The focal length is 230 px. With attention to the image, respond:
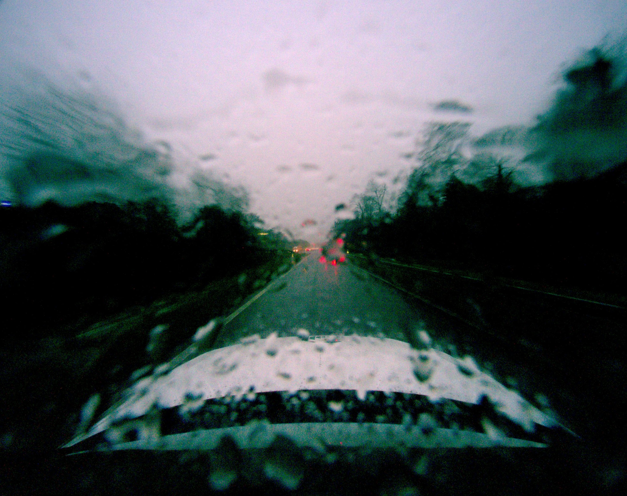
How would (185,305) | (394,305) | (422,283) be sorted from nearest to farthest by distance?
(394,305), (185,305), (422,283)

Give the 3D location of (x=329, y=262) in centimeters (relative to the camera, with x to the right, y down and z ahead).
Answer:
(131, 179, 2748)

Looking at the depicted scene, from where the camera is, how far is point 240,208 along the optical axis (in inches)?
855

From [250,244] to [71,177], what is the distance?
49.4ft

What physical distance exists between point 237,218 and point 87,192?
1232cm

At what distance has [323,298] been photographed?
284 inches

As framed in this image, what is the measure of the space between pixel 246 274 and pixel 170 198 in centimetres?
568

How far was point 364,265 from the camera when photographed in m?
19.1

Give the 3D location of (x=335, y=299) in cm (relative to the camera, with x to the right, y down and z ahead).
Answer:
(51, 152, 675)

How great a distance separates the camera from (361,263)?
20855mm

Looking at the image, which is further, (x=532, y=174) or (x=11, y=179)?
(x=532, y=174)

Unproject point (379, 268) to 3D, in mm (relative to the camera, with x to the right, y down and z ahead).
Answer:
(4072, 1406, 15421)

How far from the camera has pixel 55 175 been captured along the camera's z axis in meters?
7.92

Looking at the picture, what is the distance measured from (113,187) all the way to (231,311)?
7.80m

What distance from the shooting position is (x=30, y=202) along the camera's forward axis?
740 cm

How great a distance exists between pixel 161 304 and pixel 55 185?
206 inches

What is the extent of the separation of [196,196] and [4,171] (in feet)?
28.0

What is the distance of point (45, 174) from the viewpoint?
24.8 feet

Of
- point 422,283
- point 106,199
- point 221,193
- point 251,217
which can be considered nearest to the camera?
point 422,283

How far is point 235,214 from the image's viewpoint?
1851cm

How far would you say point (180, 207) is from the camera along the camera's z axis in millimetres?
12023

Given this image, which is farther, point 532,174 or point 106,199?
point 532,174

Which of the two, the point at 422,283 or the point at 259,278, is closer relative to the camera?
the point at 422,283
